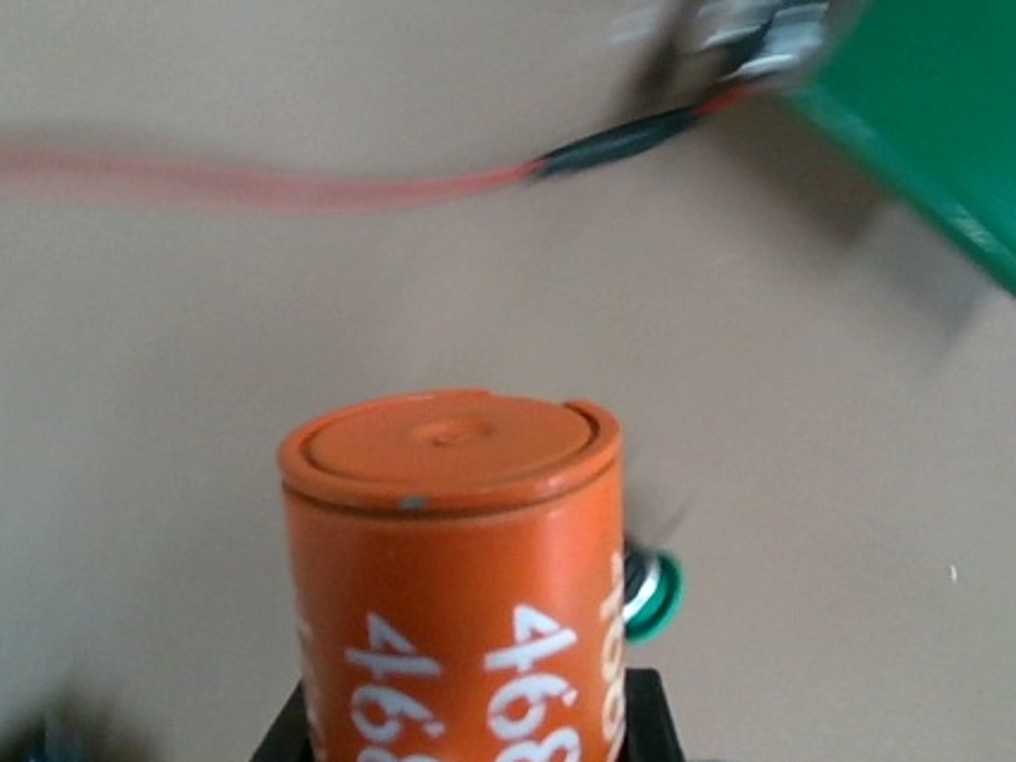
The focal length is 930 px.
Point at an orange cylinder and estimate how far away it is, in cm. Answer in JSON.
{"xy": [455, 514], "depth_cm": 10.5}
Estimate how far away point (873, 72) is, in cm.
26.1
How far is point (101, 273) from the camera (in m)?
0.275
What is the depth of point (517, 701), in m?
0.112
